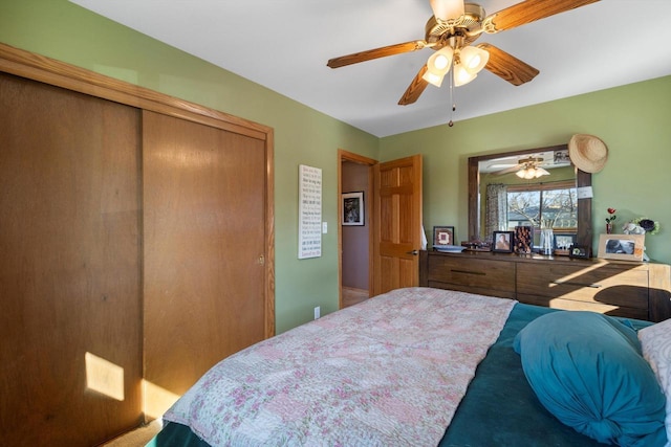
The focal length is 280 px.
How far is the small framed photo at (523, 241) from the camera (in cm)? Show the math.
Edges: (523, 225), (523, 254)
True size ~ 28.3 cm
Apparent size = 254 - 225 = 29 px
Distance from the camera = focal length * true size / apparent size = 280 * 28.3 / 29 = 273.2 cm
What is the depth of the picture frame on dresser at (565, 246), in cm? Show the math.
Edges: (553, 243), (574, 243)
True size ~ 19.0 cm
Apparent size = 574 - 553 = 21 px
Distance from the camera = focal length * true size / apparent size = 280 * 19.0 / 21 = 253.3 cm
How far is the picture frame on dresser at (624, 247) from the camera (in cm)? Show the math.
Edges: (598, 245), (644, 248)
True size ~ 37.6 cm
Apparent size = sqrt((644 - 598)**2 + (248 - 245)**2) = 46 px
Distance from the camera = focal length * true size / apparent size = 280 * 37.6 / 46 = 228.9 cm
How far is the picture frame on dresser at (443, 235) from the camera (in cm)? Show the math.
Edges: (433, 235), (454, 235)
True size ~ 25.6 cm
Apparent size = 454 - 433 = 21 px
Distance from the camera = focal length * true size / apparent size = 280 * 25.6 / 21 = 341.3 cm
